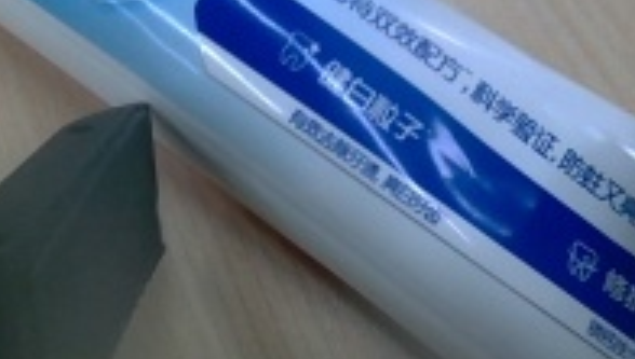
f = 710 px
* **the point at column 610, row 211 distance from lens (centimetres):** 10.0
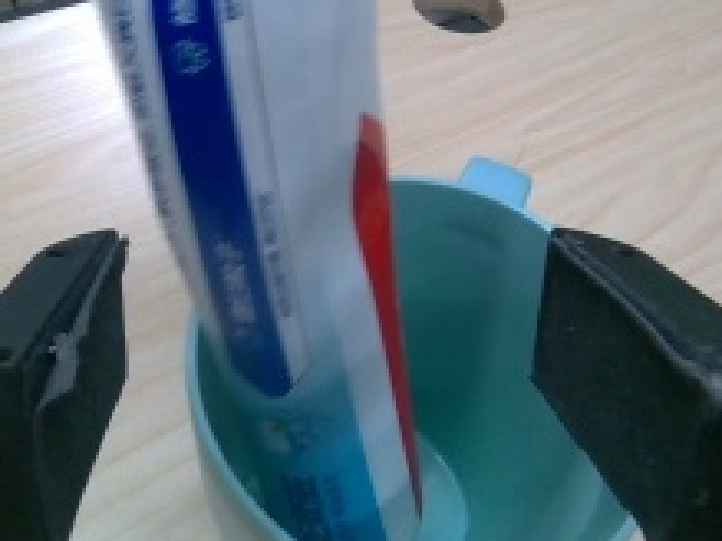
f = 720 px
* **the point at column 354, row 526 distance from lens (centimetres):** 13.5
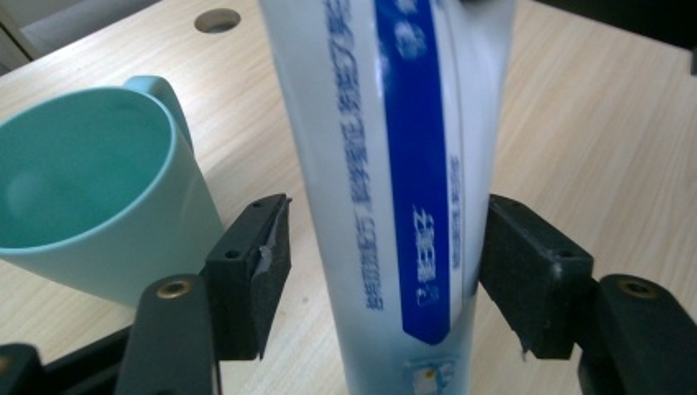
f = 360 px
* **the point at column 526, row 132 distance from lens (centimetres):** 29.6
